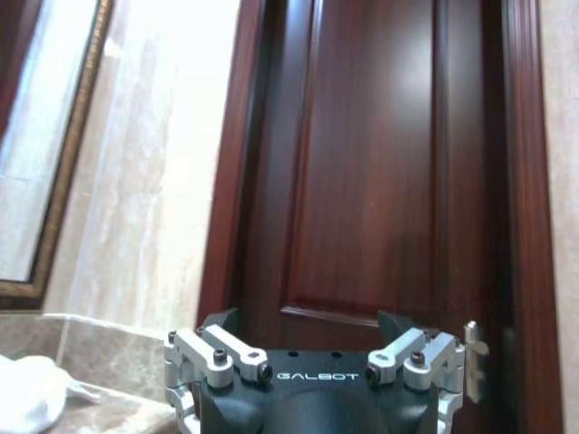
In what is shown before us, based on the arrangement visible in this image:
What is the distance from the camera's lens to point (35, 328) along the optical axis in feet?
2.35

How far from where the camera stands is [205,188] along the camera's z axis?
0.83 metres

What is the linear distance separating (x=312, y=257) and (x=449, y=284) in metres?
0.37

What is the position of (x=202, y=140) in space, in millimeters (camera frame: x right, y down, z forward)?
(-265, -179, 868)

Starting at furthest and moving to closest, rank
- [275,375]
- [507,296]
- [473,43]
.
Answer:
[473,43]
[507,296]
[275,375]

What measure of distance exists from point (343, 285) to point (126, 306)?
1.950 feet

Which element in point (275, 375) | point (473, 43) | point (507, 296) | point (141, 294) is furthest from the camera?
point (473, 43)

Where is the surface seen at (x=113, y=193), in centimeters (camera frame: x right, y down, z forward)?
(-53.0, -6.2, 87.1)

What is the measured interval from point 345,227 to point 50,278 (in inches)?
30.71

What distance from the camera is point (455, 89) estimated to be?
0.88m

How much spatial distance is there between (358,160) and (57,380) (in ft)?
2.70

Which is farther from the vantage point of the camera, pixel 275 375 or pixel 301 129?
pixel 301 129

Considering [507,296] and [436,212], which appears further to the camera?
[436,212]

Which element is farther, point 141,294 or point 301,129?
point 301,129

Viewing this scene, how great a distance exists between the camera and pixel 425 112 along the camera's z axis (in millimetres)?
882

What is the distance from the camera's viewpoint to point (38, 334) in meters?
0.72

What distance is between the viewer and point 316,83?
0.95 metres

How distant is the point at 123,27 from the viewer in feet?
3.15

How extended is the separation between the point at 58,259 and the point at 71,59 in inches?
21.42

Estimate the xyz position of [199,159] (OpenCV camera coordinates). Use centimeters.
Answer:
(-27.0, -13.5, 85.6)

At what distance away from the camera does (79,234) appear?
0.84 meters

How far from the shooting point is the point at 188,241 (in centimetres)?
80.9

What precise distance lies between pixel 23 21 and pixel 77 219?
0.65 m
